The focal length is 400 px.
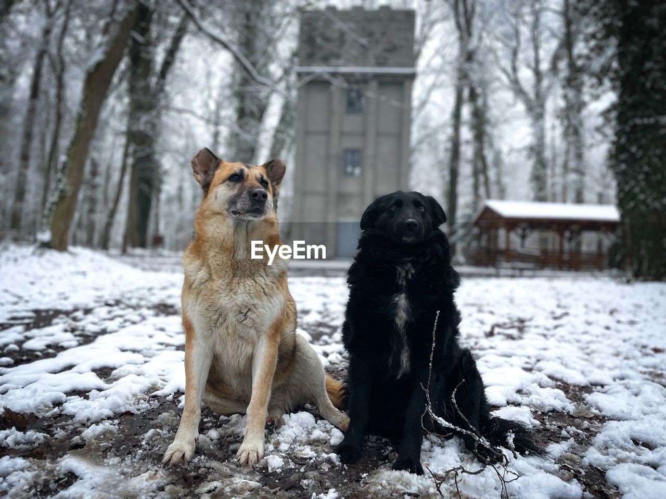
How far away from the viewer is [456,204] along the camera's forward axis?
24203mm

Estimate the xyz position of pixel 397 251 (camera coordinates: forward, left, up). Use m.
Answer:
(2.55, -0.42, -0.02)

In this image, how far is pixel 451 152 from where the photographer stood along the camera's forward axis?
991 inches

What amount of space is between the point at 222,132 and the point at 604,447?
892 inches

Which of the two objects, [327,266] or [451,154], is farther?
[451,154]

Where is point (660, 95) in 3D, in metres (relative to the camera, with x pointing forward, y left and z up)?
(11.02, -9.09, 4.27)

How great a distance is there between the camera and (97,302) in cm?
664

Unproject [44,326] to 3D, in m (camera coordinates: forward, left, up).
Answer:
(5.00, 3.63, -0.97)

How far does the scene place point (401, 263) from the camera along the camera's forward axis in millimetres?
2553

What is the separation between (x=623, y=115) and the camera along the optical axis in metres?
11.8

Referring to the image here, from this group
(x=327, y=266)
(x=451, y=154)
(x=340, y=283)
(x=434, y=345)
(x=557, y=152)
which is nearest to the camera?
(x=434, y=345)

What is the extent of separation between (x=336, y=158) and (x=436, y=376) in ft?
67.5

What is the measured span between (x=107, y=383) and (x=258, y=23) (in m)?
15.3

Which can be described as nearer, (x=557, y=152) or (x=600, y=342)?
(x=600, y=342)

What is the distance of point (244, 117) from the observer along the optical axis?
74.5 feet

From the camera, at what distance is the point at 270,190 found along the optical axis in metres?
2.88

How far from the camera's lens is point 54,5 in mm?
15664

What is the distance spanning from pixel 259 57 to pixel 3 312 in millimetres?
16096

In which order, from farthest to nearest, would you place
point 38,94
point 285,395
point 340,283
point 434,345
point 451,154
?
point 451,154 → point 38,94 → point 340,283 → point 285,395 → point 434,345

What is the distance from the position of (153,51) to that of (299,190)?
959 centimetres

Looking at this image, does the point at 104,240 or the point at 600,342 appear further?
the point at 104,240

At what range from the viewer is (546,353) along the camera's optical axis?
185 inches

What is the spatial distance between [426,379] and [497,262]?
58.5 feet
